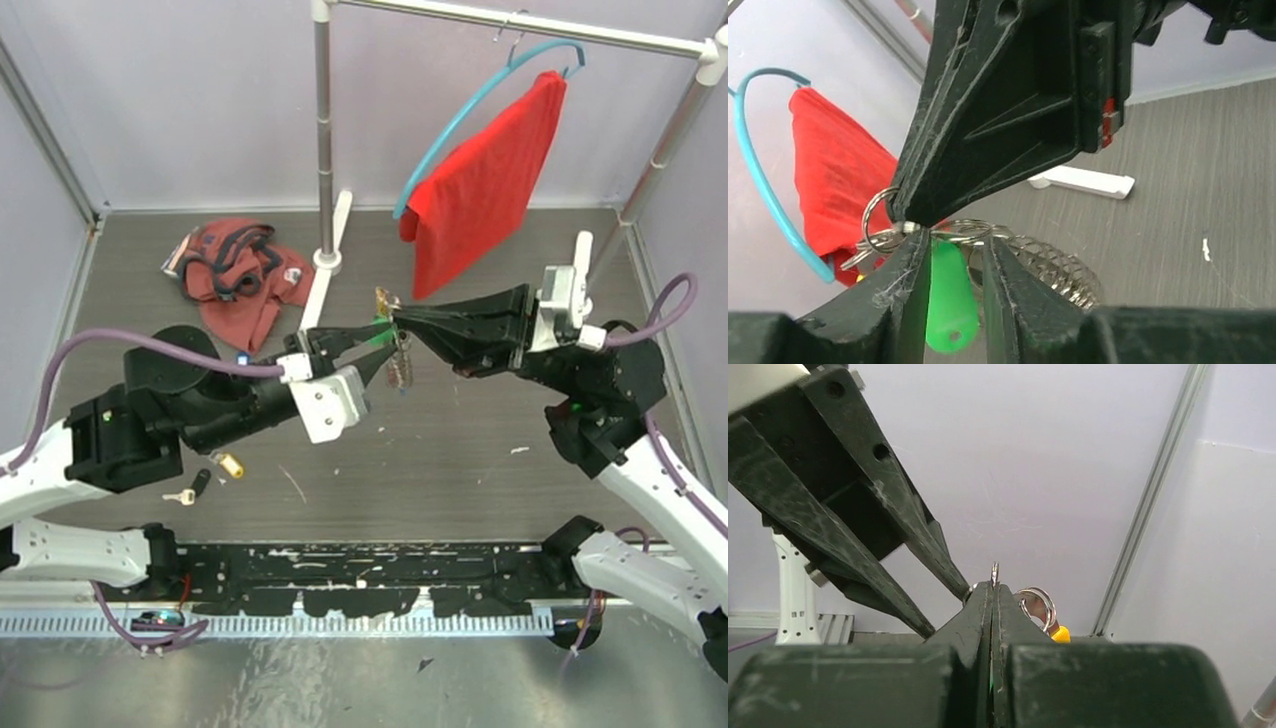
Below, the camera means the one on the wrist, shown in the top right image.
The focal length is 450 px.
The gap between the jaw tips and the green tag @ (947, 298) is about 0.02 metres.
